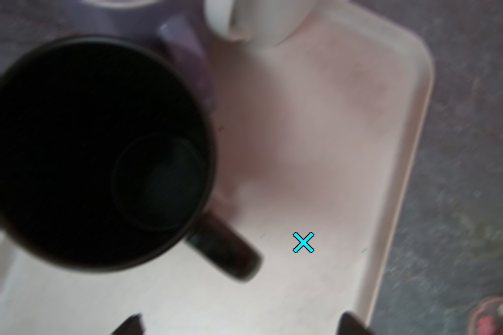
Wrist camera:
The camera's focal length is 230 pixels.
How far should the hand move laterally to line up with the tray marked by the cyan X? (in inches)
It's 2.1 inches right.
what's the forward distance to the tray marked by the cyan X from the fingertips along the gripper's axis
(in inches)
Approx. 3.5 inches.
